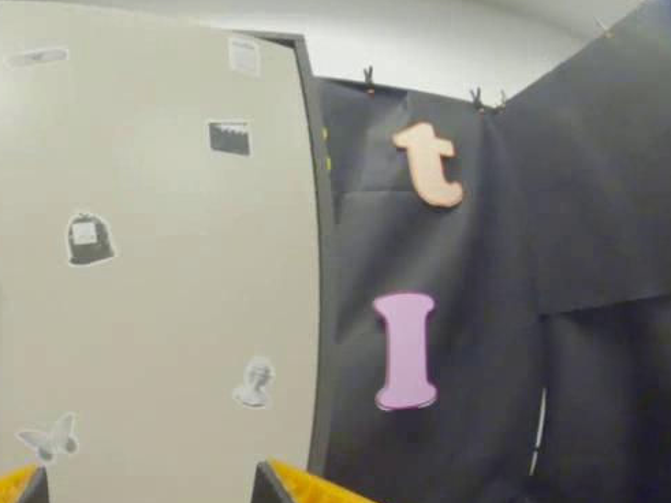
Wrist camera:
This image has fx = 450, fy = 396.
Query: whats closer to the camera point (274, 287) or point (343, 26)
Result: point (274, 287)
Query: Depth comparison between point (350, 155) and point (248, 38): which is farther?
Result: point (350, 155)
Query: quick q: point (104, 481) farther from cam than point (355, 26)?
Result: no
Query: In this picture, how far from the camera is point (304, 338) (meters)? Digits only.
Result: 0.417
